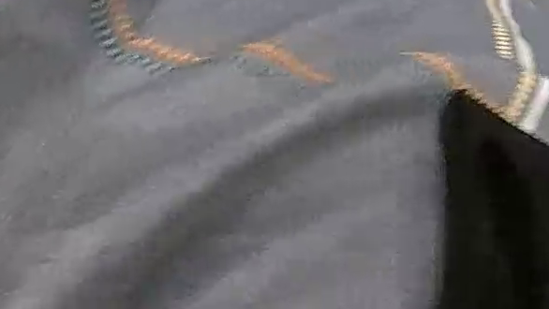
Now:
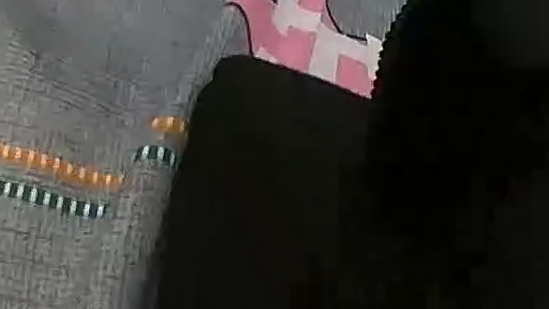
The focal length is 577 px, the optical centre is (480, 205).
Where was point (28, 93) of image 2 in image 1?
out of view
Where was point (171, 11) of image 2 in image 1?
out of view
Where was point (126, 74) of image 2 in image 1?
out of view
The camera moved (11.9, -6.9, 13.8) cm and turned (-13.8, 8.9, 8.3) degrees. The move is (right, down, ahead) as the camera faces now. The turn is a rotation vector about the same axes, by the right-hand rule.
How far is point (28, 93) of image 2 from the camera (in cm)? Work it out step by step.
In image 1: out of view, so can't triangulate
Depth ≈ 12.5 cm
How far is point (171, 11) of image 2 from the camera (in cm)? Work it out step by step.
In image 1: out of view, so can't triangulate
Depth ≈ 17.2 cm
